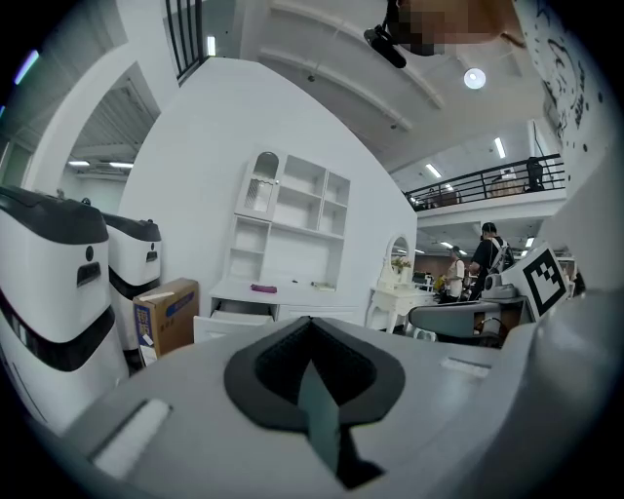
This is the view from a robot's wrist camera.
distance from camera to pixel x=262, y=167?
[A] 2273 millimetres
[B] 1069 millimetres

B

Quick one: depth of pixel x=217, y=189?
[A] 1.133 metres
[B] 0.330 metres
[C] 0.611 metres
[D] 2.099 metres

A

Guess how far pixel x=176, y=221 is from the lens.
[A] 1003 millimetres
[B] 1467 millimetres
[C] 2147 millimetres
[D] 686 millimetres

A

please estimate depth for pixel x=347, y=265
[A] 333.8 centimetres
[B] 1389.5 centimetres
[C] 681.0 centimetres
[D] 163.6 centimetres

D

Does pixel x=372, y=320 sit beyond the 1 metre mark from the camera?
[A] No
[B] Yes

B

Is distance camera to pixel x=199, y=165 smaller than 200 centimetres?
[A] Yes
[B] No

A

